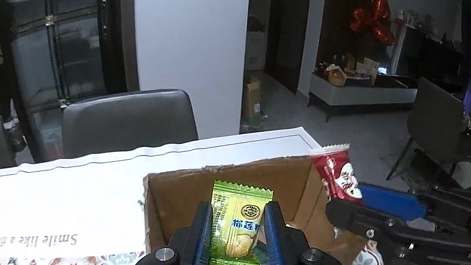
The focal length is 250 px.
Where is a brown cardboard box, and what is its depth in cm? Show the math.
Position in the image: (251, 89)
Opposite edges: (251, 75), (251, 120)
Size in pixels = 120 - 75 = 45 px
Real size: about 28.6 cm
Distance = focal length * real size / size in pixels = 250 * 28.6 / 45 = 158.9 cm
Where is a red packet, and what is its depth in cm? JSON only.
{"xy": [331, 160], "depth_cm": 16.4}
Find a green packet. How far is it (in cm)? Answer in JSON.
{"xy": [237, 205], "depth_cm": 12.2}
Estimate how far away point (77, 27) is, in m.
0.998
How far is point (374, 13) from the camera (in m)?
2.090
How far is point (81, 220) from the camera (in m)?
0.378
